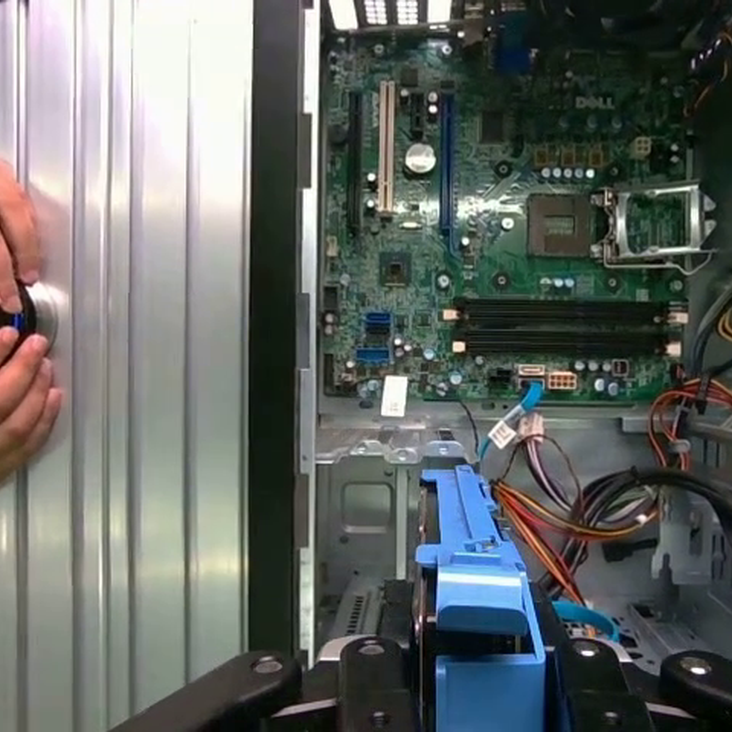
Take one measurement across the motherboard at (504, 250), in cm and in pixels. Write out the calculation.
Real size ≈ 22.9 cm
Endpoints: (500, 399), (510, 51)
Size in the image = sqrt((510 - 500)^2 + (399 - 51)^2) = 348 px
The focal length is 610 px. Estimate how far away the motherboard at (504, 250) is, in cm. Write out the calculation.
Depth = focal length * real size / size in the image = 610 * 22.9 / 348 = 40.1 cm
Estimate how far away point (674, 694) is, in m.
0.103
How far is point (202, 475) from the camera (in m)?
0.424
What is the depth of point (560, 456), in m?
0.418
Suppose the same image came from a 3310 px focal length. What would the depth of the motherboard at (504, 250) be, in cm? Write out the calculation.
Depth = focal length * real size / size in the image = 3310 * 22.9 / 348 = 217.8 cm
